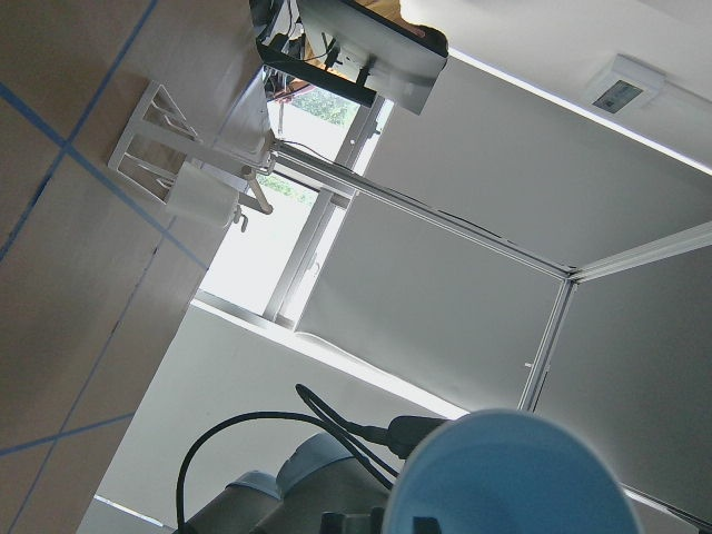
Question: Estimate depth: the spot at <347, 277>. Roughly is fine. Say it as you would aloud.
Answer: two hundred fifty-eight centimetres

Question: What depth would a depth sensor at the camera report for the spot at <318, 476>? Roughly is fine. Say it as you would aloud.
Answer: forty-two centimetres

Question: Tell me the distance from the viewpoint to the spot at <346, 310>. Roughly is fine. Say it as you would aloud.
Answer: two hundred fifty-six centimetres

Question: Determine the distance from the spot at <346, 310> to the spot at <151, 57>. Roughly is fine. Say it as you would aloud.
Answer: one hundred ninety-six centimetres

